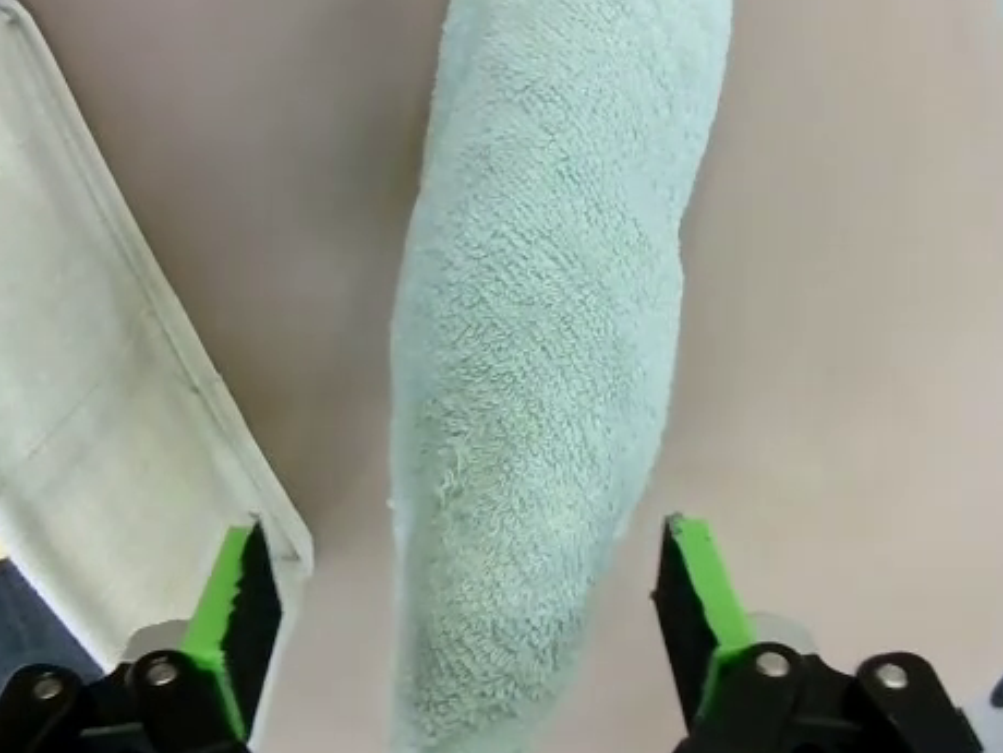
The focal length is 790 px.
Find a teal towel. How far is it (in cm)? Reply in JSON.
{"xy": [561, 321], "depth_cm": 14.5}
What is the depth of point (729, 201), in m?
0.281
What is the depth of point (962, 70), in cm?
26.1
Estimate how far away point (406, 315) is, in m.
0.165
